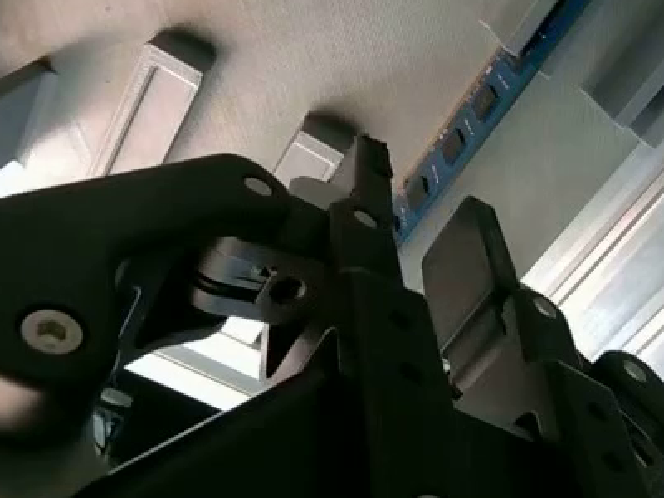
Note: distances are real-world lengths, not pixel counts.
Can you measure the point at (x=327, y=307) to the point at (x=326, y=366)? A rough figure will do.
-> 13 mm
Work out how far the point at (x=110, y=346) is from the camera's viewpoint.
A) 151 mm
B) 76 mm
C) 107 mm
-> B) 76 mm
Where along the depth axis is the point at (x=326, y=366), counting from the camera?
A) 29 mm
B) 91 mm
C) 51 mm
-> B) 91 mm
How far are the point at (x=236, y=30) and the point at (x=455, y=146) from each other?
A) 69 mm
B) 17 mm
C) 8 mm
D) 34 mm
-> A) 69 mm
